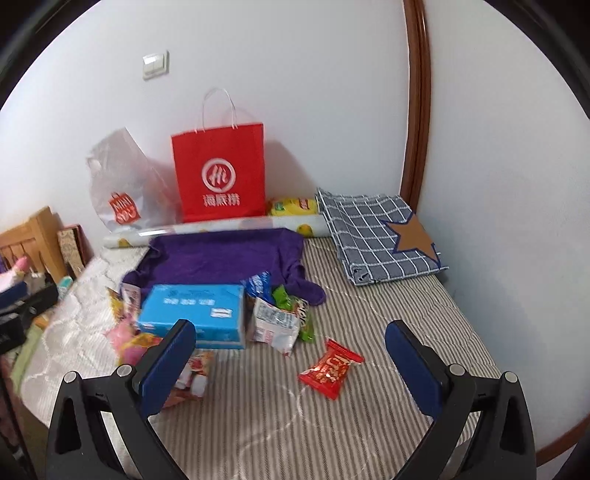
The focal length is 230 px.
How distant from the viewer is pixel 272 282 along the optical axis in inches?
16.29

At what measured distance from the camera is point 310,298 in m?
0.381

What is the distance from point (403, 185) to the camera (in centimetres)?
67.4

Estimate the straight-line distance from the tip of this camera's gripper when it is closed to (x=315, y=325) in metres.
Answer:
0.232

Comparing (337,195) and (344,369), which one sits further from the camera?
(337,195)

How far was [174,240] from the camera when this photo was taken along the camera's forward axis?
502 millimetres

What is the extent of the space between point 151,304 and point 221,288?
11.4cm

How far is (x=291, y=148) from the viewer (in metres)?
0.606

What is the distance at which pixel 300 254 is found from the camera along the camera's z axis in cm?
48.6

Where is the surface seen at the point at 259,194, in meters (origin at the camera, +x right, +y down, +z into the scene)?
(-0.079, -0.154, 0.543)

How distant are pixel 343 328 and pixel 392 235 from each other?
298 mm

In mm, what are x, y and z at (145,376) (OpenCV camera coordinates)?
(-53, 43, 61)

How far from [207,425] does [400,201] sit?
0.671 meters

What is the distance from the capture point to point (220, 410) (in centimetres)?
22.2

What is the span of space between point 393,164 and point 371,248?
1.214ft

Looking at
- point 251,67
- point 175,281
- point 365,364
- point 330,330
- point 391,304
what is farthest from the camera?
point 251,67

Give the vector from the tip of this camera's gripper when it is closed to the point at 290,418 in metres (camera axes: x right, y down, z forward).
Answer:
(-0.002, 0.155, 0.090)

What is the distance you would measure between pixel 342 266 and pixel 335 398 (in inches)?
11.58

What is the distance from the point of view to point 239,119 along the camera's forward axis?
1.776 ft

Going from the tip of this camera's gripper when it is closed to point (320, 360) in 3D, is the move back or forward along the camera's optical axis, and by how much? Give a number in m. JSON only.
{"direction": "forward", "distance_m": 0.140}

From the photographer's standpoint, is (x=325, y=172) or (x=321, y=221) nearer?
(x=321, y=221)

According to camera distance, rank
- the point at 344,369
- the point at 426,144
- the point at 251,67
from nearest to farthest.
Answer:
the point at 344,369
the point at 251,67
the point at 426,144

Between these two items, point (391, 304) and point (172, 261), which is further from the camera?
point (172, 261)

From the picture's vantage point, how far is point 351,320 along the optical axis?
0.353 meters

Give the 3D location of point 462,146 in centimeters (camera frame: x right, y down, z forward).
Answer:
(43.6, -28.1, 40.2)

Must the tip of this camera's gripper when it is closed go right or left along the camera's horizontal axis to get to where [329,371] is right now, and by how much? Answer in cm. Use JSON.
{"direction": "right", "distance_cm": 4.6}

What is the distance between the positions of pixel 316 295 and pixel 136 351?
290mm
